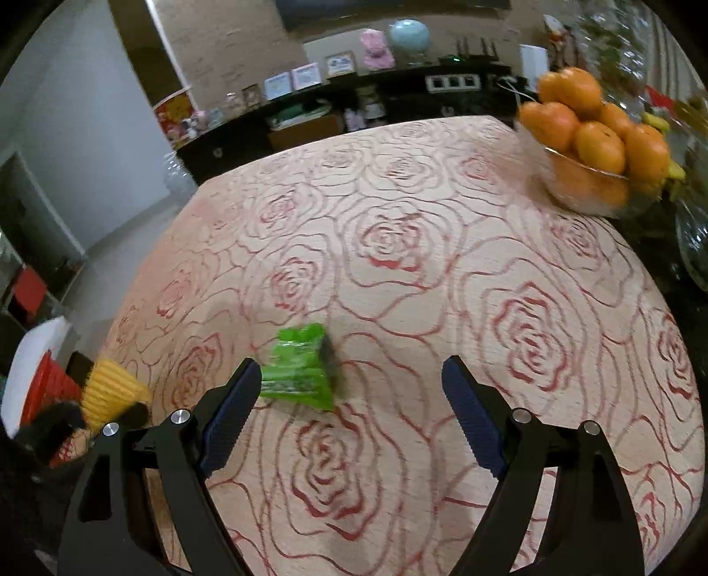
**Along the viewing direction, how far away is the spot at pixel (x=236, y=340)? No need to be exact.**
approximately 21 centimeters

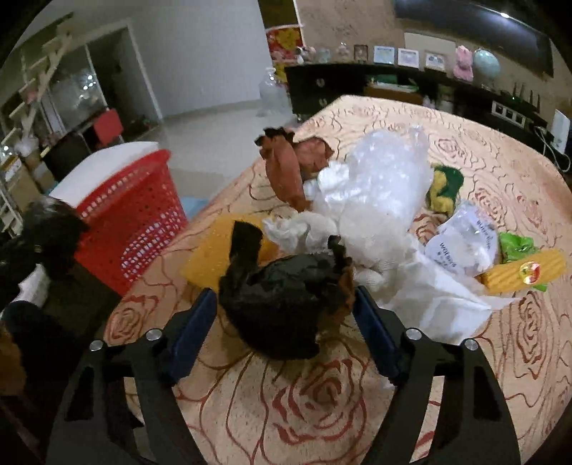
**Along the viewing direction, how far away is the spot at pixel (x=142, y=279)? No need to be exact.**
approximately 19 centimeters

